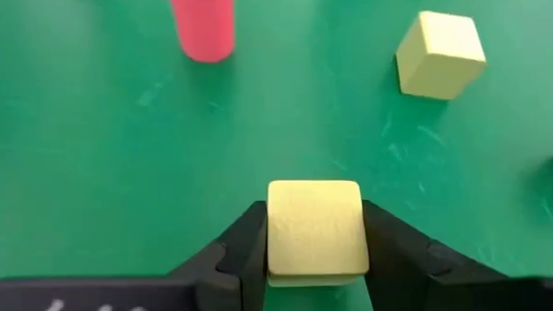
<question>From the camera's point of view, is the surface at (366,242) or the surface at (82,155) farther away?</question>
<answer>The surface at (82,155).</answer>
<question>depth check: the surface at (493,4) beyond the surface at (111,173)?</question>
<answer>Yes.</answer>
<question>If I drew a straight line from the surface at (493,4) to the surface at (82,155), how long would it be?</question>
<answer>10.4 inches.</answer>
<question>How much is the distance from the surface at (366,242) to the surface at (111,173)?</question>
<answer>4.2 inches.</answer>
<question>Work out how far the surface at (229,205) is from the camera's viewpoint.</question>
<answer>5.1 inches.</answer>
